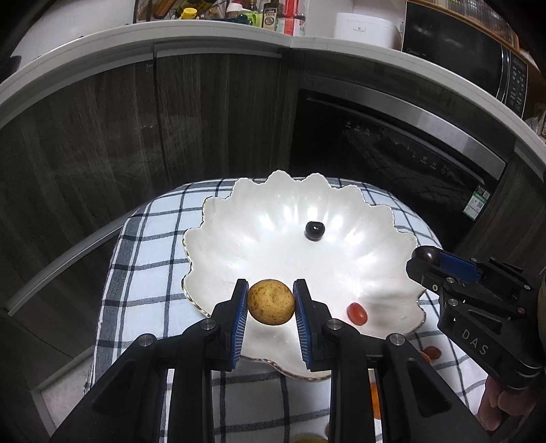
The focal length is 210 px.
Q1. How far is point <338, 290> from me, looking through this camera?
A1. approximately 248 mm

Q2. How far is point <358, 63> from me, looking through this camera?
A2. approximately 358 mm

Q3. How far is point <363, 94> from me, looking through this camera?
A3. approximately 401 mm

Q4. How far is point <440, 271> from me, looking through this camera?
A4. approximately 112 mm

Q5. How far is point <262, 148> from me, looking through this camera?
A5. approximately 619 mm

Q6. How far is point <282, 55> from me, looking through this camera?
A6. approximately 439 mm

